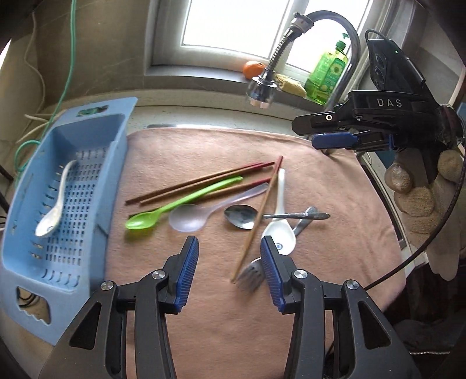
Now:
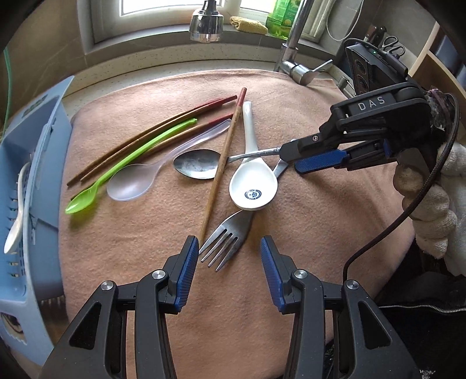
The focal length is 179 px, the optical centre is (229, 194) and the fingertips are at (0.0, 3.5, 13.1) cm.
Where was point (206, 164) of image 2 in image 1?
[246, 217]
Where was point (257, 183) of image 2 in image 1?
[280, 239]
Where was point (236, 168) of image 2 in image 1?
[267, 224]
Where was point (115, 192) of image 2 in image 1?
[174, 223]
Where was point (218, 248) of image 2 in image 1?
[247, 279]
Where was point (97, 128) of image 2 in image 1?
[157, 160]
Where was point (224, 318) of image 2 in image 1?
[241, 329]
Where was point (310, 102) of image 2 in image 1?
[330, 173]
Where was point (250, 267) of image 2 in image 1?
[266, 296]
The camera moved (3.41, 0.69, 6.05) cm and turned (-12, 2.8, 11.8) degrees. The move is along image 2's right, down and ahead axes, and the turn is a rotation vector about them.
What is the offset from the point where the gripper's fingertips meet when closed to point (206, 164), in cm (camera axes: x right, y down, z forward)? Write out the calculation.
In image 1: (246, 217)
Lens distortion: small
Without the rotation = (246, 217) rotated by (12, -2.8, -11.8) degrees = (238, 177)
Parallax in x = 238 - 206 = 32 px
Pixels from centre = 238 - 229 = 9 px
Depth = (focal length × move right - pixels from centre × move ahead) / parallax = (179 × 3.41 - 9 × 6.05) / 32 = (610.39 - 54.45) / 32 = 555.94 / 32 = 17.4 cm
Right of the camera = (x - centre x) × depth / focal length = (206 - 229) × 17.4 / 179 = -2.2 cm
Down from the camera = (y - centre y) × depth / focal length = (164 - 194) × 17.4 / 179 = -2.9 cm
Offset = (right, down, depth) - fingertips = (-2.2, -2.9, 17.4) - (0.0, 3.5, 13.1) = (-2.2, -6.4, 4.3) cm
Between the fingers? no
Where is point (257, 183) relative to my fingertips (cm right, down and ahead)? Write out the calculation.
In image 1: (280, 239)
Lens distortion: too large to triangulate
Estimated depth ≈ 15.8 cm
Right of the camera = (x - centre x) × depth / focal length = (257 - 229) × 15.8 / 179 = 2.5 cm
Down from the camera = (y - centre y) × depth / focal length = (183 - 194) × 15.8 / 179 = -1.0 cm
Offset = (right, down, depth) - fingertips = (2.5, -1.0, 15.8) - (0.0, 3.5, 13.1) = (2.5, -4.5, 2.7) cm
Between the fingers? no
